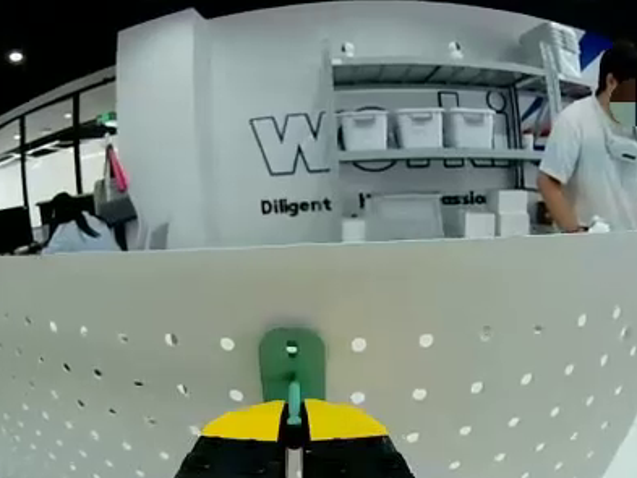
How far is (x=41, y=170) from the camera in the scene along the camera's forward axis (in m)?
3.120

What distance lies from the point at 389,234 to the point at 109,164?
206.7cm

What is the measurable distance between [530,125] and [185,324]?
2.959 meters

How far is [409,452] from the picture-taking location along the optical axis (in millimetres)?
135

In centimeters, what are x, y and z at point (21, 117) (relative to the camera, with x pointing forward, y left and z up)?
(297.9, 380.6, 161.5)

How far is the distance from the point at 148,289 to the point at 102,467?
0.520 ft

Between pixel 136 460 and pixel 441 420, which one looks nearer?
pixel 441 420

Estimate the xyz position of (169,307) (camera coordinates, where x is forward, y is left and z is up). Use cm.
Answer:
(12.8, 6.0, -2.8)

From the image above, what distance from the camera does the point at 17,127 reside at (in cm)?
302.6

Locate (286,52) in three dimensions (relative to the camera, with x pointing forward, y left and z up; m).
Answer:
(2.363, 0.230, 1.443)

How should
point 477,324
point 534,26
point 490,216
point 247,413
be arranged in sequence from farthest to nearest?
point 534,26, point 490,216, point 477,324, point 247,413

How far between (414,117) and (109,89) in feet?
10.076

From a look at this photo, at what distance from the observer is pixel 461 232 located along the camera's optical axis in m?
2.149

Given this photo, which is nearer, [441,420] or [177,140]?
[441,420]

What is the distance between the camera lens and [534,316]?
0.118m

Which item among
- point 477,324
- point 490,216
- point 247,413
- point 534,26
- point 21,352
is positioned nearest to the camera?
point 247,413

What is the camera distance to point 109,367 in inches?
5.44

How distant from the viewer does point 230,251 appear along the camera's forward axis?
0.122 metres

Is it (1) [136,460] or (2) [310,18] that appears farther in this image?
(2) [310,18]

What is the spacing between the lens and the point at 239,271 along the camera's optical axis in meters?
0.123

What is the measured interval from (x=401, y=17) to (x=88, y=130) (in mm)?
3296

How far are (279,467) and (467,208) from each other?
2626 millimetres

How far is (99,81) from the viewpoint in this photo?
9.391 feet
